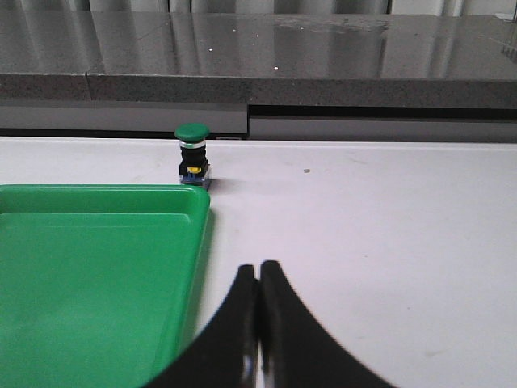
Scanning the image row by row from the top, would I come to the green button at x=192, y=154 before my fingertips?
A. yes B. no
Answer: A
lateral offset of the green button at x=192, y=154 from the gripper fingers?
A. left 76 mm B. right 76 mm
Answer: A
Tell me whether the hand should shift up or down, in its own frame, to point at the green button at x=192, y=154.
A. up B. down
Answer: B
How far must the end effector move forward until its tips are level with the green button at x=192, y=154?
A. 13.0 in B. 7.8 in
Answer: A
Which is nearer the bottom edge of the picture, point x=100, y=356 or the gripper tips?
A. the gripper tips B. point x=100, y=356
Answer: B
